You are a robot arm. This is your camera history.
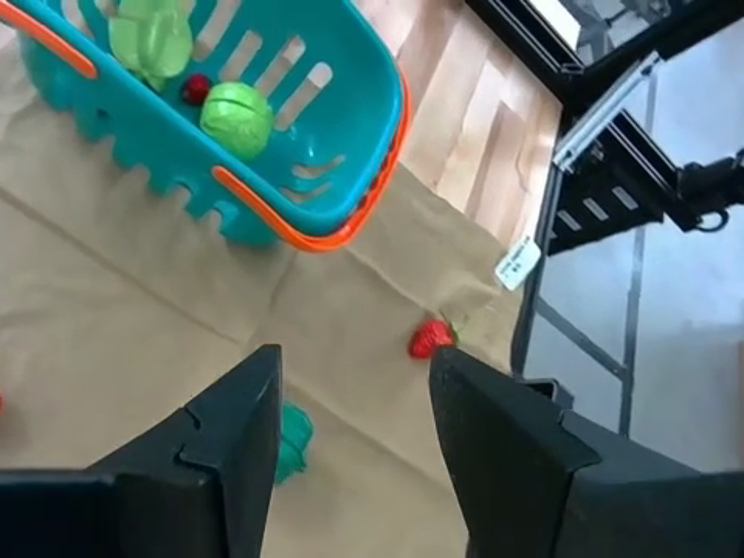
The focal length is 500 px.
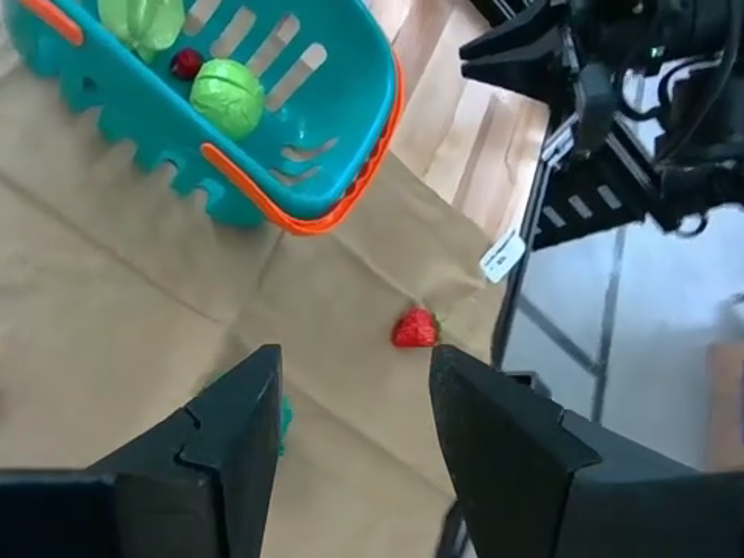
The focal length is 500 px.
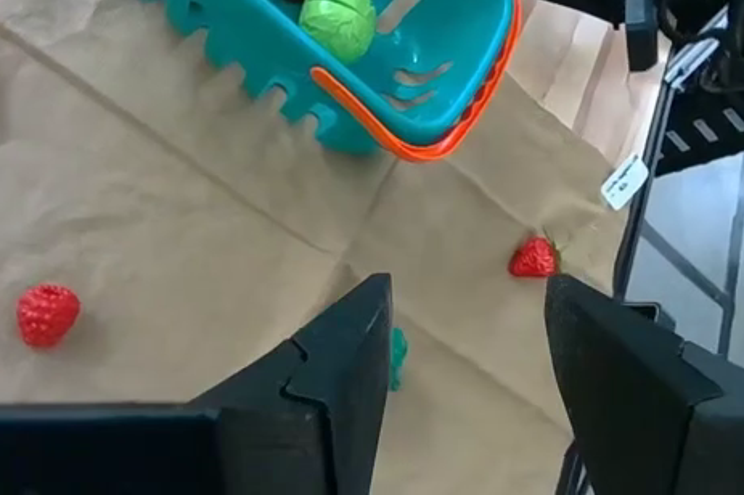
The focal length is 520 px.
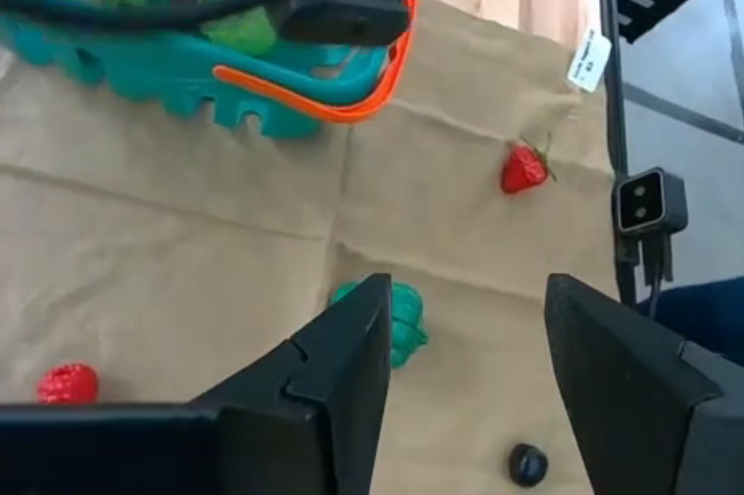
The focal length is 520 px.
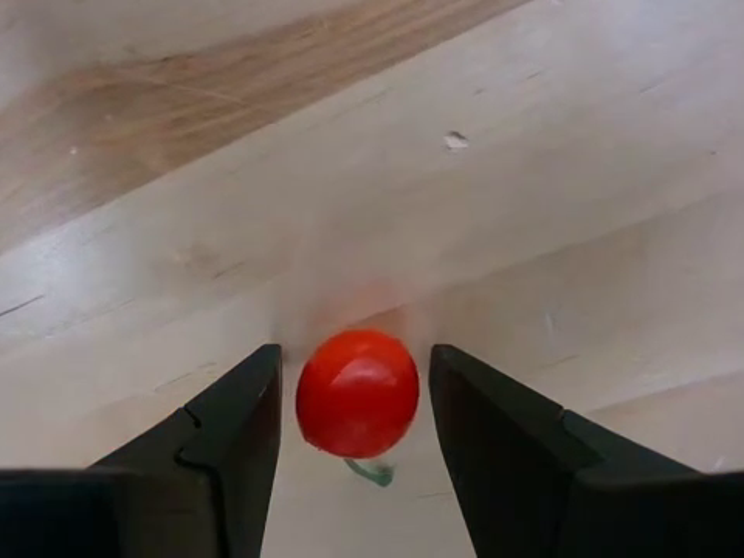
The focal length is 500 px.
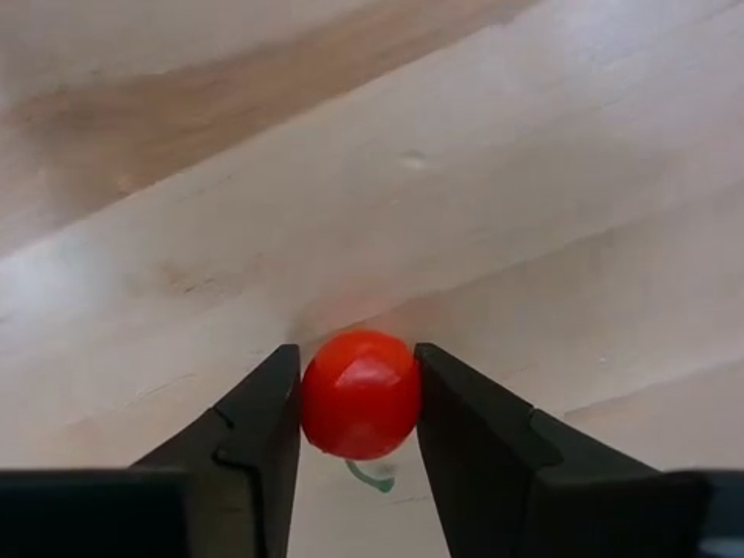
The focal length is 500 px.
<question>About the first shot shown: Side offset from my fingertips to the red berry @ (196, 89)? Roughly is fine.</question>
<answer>4 inches to the left</answer>
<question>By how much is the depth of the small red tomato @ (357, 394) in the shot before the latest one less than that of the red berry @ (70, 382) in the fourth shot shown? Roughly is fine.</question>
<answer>5 inches</answer>
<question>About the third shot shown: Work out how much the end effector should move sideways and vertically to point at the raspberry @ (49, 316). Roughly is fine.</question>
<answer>7 inches to the left, 3 inches down</answer>
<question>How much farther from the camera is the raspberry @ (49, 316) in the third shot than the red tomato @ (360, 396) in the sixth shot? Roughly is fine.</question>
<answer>5 inches</answer>
